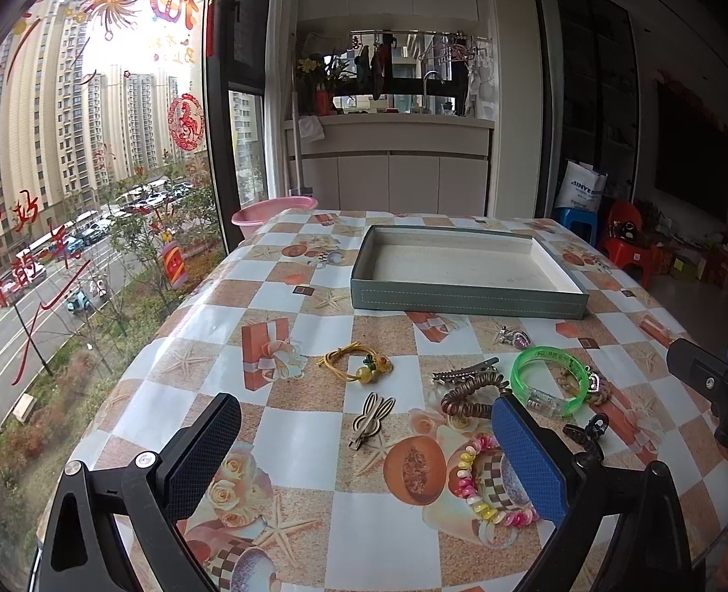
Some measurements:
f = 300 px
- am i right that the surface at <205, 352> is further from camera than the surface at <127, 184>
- No
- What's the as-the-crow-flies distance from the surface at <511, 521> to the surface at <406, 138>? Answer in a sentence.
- It's about 169.4 centimeters.
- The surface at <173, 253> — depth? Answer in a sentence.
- The camera is 95.1 centimeters from the surface at <173, 253>.
